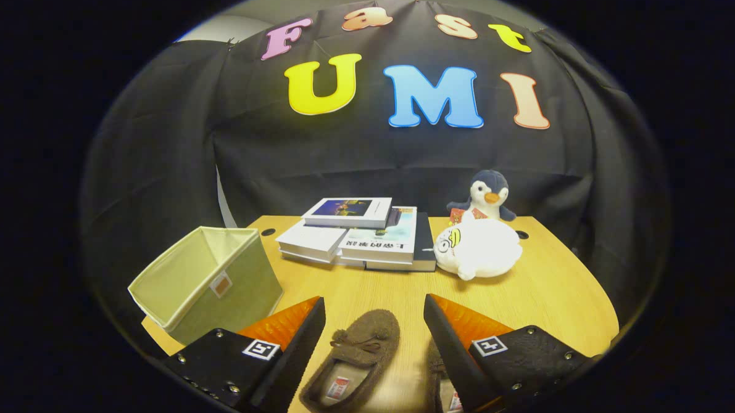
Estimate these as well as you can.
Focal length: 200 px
The depth at the point at (x=495, y=113) is five hundred sixty-three millimetres.
The 3D distance between the point at (x=338, y=123) and the point at (x=322, y=347) comes to seven hundred eighty-two millimetres.
The point at (x=474, y=91) appears at a camera distance of five hundred fifty-two millimetres.
The estimated depth of the point at (x=484, y=212) from the camera is four hundred thirty-eight millimetres.
The depth at the point at (x=324, y=148) is seven hundred sixty millimetres.
